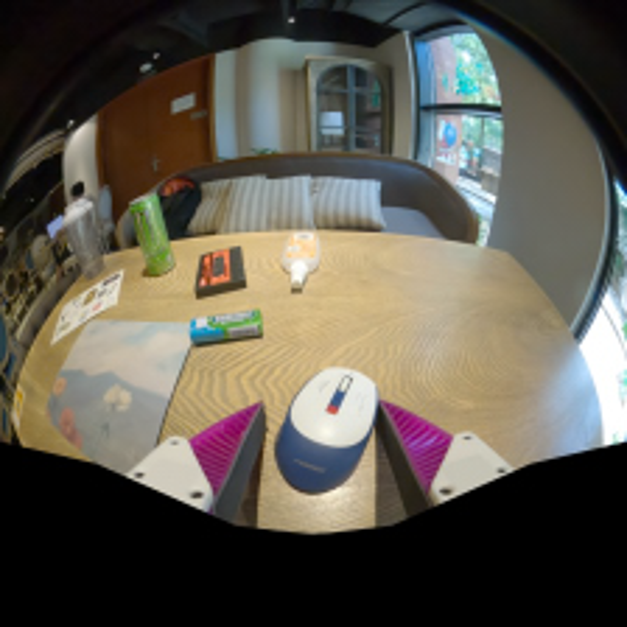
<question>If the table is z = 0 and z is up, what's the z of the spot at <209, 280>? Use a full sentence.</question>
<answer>The spot at <209, 280> is 1.6 centimetres above the table.</answer>
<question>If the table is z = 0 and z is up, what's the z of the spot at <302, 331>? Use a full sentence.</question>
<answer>The spot at <302, 331> is 0.0 centimetres above the table.</answer>
